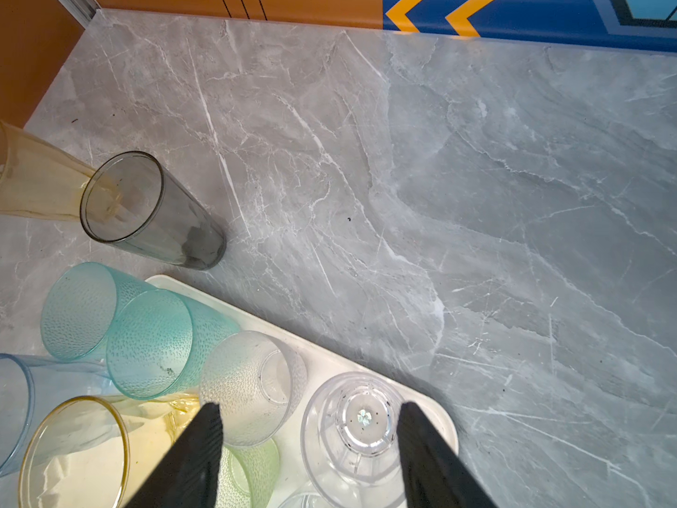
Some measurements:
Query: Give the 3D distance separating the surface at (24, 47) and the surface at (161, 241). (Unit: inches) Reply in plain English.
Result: 23.9 inches
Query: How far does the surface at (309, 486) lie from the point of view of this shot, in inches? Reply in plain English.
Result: Looks like 12.0 inches.
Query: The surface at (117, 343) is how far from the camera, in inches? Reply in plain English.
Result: Somewhere near 9.7 inches.
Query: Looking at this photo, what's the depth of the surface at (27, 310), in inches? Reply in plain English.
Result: Estimated at 16.0 inches.
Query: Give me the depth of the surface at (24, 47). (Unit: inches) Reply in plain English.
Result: It's roughly 20.8 inches from the lens.
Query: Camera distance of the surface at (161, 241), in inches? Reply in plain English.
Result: Its depth is about 10.8 inches.
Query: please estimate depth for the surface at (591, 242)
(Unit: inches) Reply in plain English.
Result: Close to 13.1 inches.
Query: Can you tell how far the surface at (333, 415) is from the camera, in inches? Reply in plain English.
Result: Estimated at 9.4 inches.
